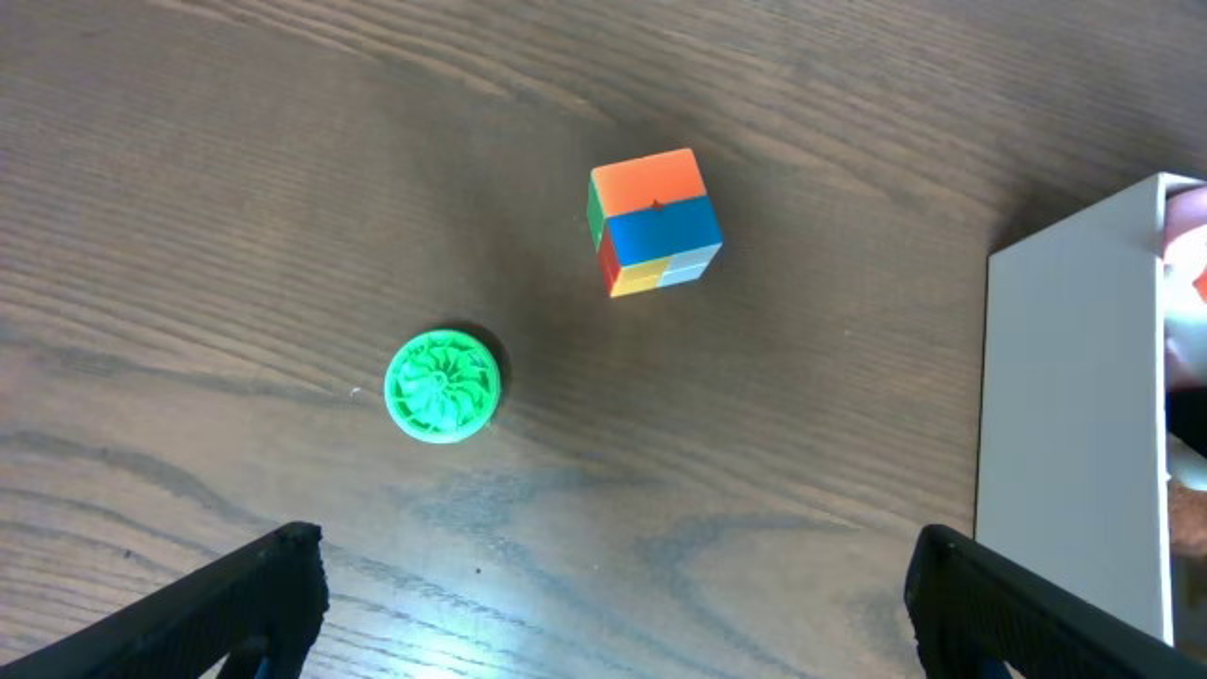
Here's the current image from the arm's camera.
Input: the green round toy how wide
Measure in cm. A rough figure will do.
Output: 5cm.
